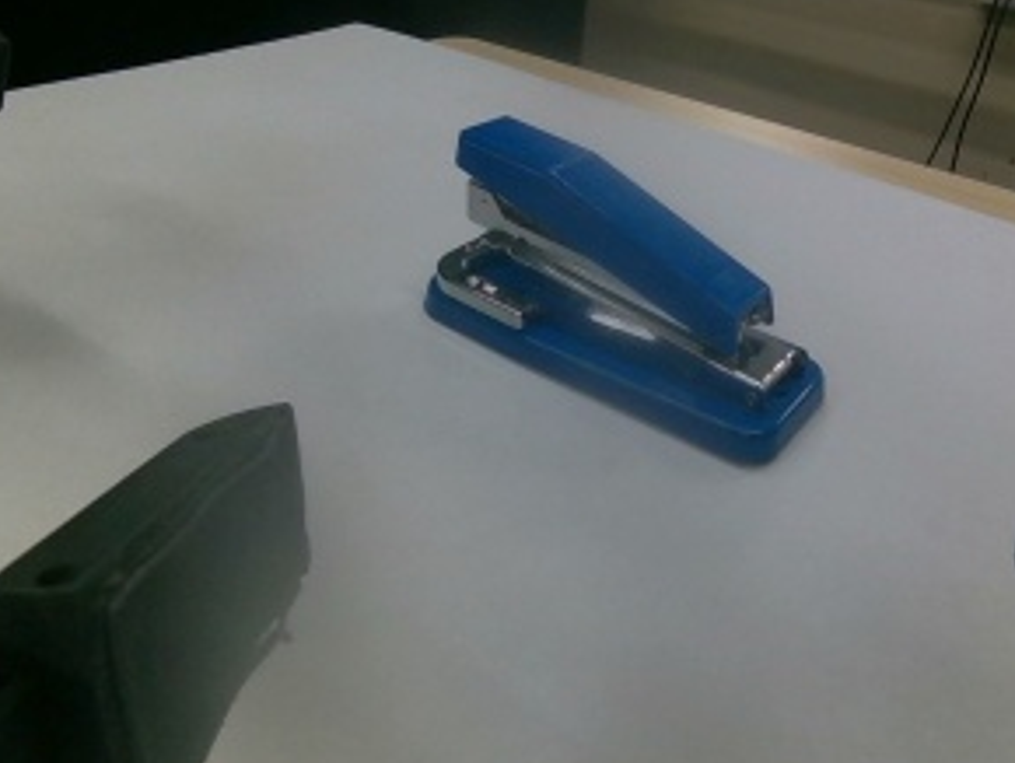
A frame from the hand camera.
**Question:** For the blue stapler at column 593, row 285, is its width over 3 cm? Return JSON.
**Answer:** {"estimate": true}

**Question:** the depth at the blue stapler at column 593, row 285 in cm? Return JSON.
**Answer:** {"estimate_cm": 23.7}

**Question:** Figure out the length of the blue stapler at column 593, row 285. Report lengths in cm. Return JSON.
**Answer:** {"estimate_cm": 12.9}

